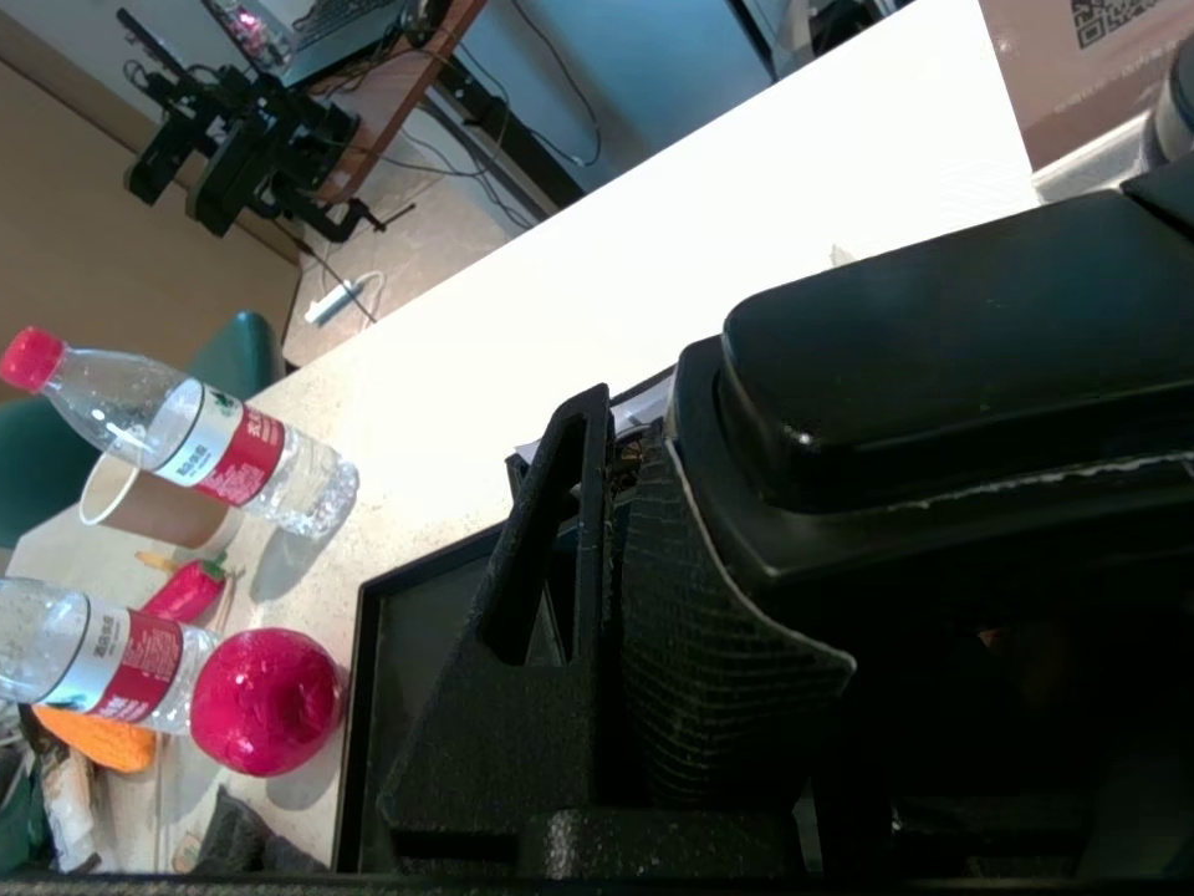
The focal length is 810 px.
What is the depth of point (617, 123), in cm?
174.4
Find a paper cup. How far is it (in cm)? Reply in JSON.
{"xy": [152, 508], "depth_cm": 58.4}
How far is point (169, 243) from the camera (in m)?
2.522
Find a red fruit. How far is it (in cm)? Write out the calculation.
Location: (264, 701)
Edge pixels: (207, 662), (328, 742)
Apparent span = √((328 − 207)² + (742 − 662)²) = 145 px
Physical span ≈ 7.9 cm
Distance from the camera = focal length × physical span ÷ apparent span = 810 × 7.9 ÷ 145 = 44.1 cm
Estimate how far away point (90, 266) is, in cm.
228.5
